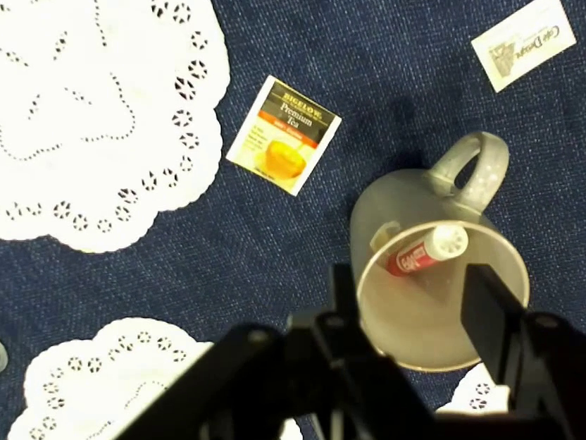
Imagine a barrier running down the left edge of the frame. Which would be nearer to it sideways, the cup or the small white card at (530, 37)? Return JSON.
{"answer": "the cup"}
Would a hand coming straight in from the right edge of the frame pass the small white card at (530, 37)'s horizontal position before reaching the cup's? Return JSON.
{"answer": "yes"}
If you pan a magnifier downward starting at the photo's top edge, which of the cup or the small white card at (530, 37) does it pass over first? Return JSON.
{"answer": "the small white card"}
